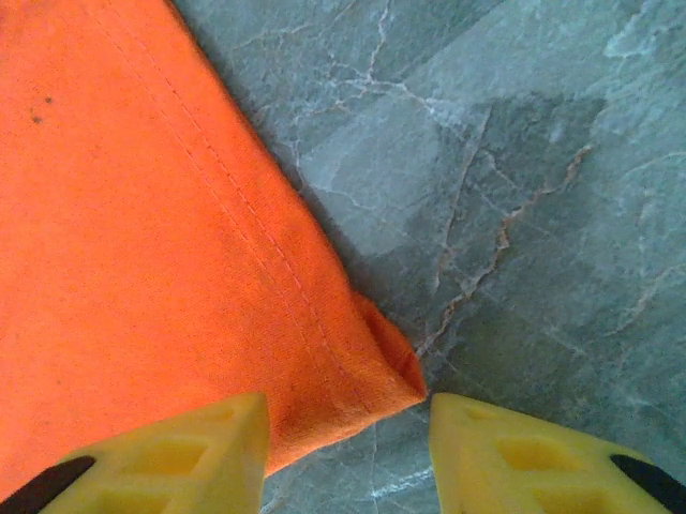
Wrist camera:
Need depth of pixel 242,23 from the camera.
9 centimeters.
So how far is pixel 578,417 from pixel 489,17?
8 centimeters.
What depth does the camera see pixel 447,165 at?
8 centimeters.
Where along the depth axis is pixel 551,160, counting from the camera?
7 centimeters.
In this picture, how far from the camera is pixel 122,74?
10 centimeters.
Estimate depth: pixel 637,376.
8 centimeters.
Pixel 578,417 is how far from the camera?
8 centimeters.
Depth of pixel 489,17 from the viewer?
7 centimeters.
